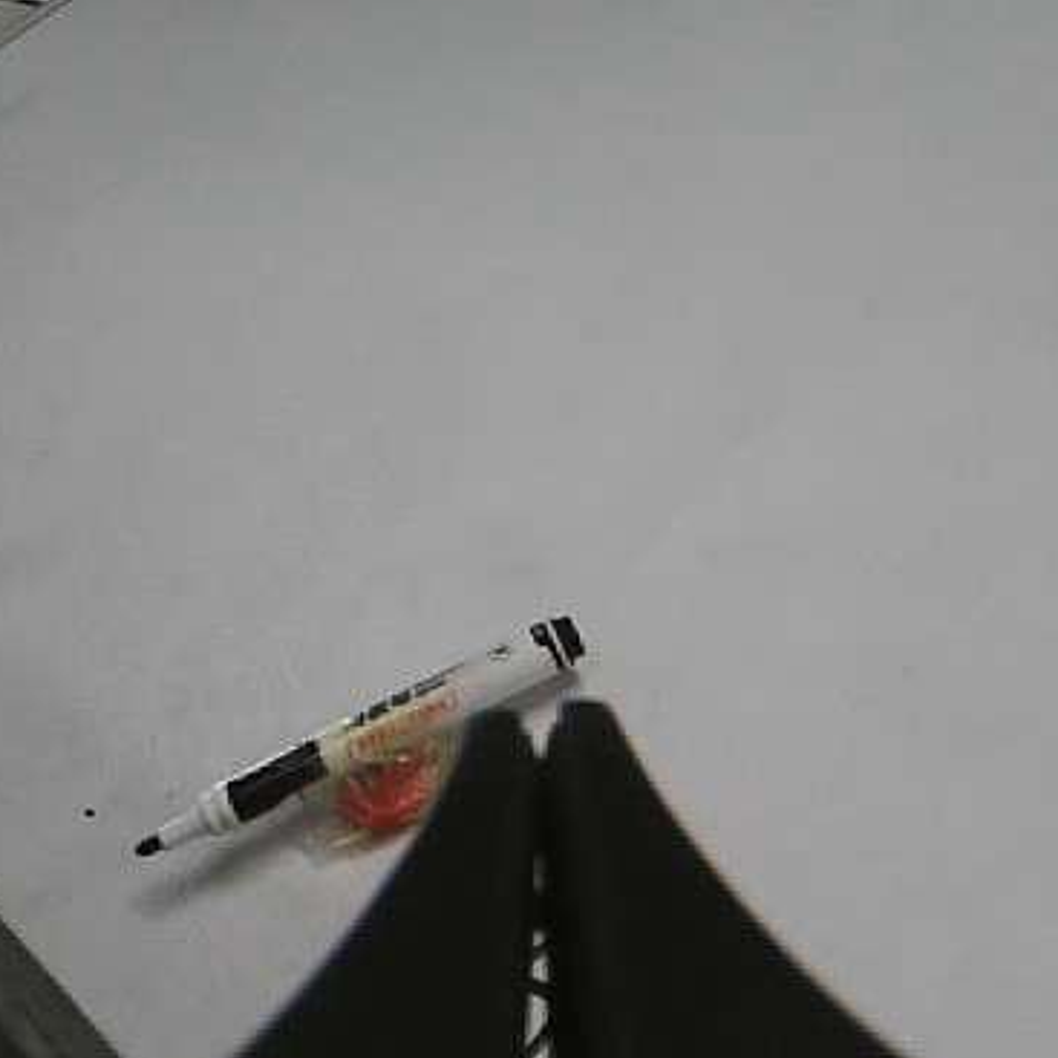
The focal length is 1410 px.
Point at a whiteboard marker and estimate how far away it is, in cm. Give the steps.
Location: (549, 647)
Edge pixels: (140, 852), (578, 633)
Apparent size = sqrt((578 - 140)^2 + (852 - 633)^2) = 490 px
True size: about 14.6 cm
Distance from the camera = focal length * true size / apparent size = 1410 * 14.6 / 490 = 42.0 cm
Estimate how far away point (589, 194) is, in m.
0.592
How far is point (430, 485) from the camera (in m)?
0.501
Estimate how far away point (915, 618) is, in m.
0.391
